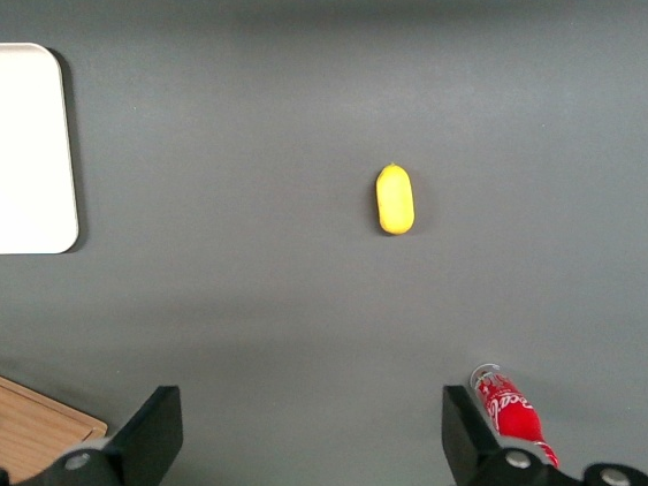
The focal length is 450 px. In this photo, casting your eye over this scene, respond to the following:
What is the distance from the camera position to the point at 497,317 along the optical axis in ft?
2.00

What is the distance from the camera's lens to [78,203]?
0.59 meters

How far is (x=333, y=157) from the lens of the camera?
573 millimetres

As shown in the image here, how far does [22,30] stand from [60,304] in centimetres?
35.1

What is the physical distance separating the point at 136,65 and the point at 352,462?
24.40 inches

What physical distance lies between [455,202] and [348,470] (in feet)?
1.38

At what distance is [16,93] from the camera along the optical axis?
0.56 meters

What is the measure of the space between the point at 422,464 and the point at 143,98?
64.1 centimetres

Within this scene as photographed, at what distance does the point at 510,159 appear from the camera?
0.57 metres

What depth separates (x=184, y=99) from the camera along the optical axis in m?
0.56

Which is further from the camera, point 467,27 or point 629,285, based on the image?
point 629,285

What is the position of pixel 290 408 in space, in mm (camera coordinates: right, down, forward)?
(-48, 237, 636)

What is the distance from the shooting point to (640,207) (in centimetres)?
58.2

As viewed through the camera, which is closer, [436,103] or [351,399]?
[436,103]

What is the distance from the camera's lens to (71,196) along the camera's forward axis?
58.3 centimetres

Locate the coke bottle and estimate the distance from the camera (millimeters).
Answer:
[511,409], 510 millimeters

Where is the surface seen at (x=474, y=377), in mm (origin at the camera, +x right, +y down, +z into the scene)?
(214, 190, 622)
